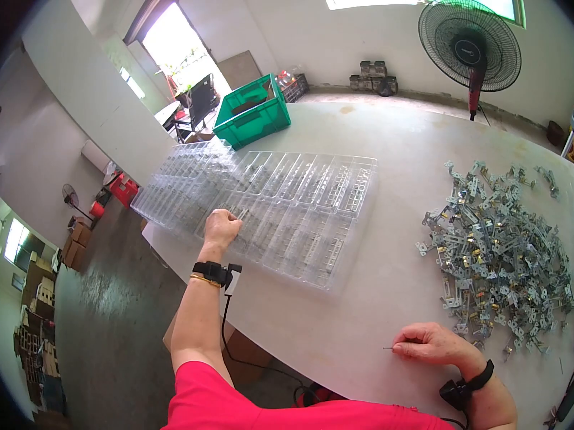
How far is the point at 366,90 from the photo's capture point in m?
2.35

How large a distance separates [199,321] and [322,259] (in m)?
0.28

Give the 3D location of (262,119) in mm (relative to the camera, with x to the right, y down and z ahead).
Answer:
(-103, -390, 845)

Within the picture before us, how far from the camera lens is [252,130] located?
0.88 meters

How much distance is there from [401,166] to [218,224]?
50.5cm

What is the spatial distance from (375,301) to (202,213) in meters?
0.56

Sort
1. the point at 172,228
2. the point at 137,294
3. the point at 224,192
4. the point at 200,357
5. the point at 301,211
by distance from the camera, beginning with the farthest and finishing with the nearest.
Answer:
1. the point at 137,294
2. the point at 224,192
3. the point at 172,228
4. the point at 301,211
5. the point at 200,357

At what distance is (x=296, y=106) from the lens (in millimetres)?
962

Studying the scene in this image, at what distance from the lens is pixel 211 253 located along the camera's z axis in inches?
16.27

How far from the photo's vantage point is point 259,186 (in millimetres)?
659

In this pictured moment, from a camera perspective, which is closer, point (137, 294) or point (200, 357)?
point (200, 357)

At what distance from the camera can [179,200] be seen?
65.2 centimetres

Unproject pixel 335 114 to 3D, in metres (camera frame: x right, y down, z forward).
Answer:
(0.194, -0.419, 0.832)

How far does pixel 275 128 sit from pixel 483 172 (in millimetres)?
789

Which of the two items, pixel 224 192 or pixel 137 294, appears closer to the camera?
pixel 224 192

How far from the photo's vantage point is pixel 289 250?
49.1cm

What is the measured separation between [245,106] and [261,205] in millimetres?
852

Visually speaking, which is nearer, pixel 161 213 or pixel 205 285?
pixel 205 285

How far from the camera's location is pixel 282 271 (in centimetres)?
44.3

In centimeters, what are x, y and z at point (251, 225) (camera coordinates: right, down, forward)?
(-9.2, 2.7, 57.8)

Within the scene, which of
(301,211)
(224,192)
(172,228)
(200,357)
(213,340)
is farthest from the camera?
(224,192)

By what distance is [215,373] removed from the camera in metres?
0.25

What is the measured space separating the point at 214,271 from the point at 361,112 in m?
0.78
